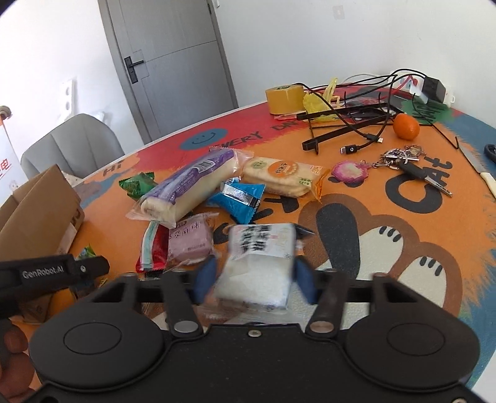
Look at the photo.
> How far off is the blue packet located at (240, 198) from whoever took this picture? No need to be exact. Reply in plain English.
Around 21 centimeters.
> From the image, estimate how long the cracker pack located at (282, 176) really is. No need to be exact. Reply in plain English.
8 centimeters.
